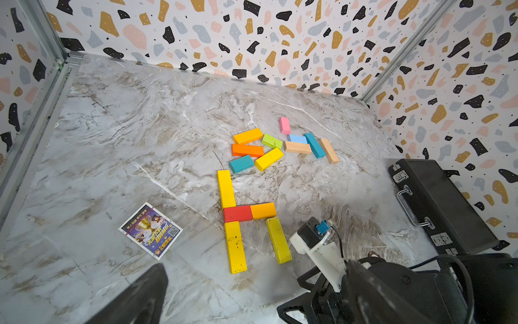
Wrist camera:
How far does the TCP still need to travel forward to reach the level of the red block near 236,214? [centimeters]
Approximately 24.4 cm.

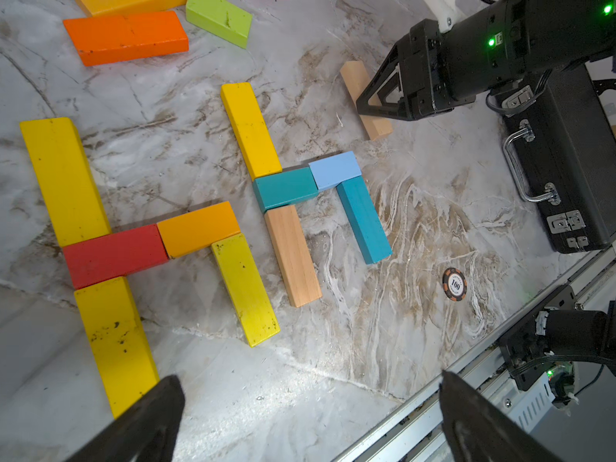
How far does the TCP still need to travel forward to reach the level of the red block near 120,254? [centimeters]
Approximately 10.6 cm.

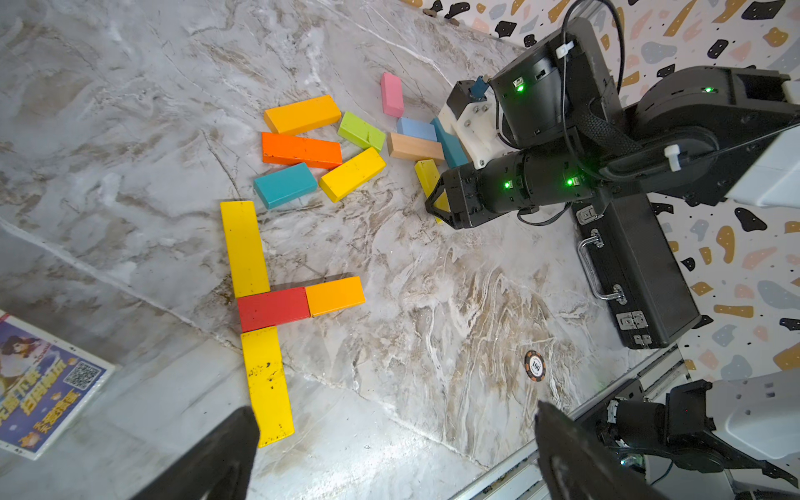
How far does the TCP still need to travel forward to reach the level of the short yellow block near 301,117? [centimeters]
Approximately 31.3 cm.

